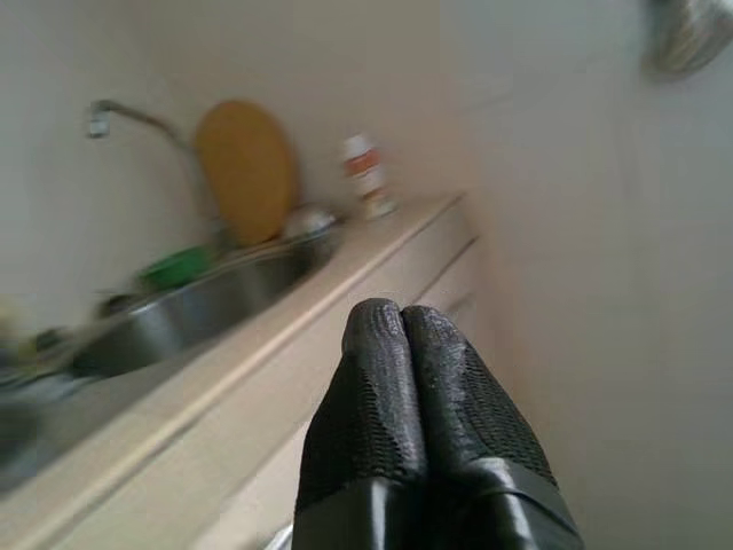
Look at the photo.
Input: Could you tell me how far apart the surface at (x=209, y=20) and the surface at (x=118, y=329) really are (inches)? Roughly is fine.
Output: I get 22 in.
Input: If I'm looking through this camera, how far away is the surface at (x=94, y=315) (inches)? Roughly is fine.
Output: 32 in from the camera.
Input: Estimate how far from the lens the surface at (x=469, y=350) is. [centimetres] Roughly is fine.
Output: Somewhere near 8 cm.
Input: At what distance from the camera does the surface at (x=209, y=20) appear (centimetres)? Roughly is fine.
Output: Roughly 81 cm.
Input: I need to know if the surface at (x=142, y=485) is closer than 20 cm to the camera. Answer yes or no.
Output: no
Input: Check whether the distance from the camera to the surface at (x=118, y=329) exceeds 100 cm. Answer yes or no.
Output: no
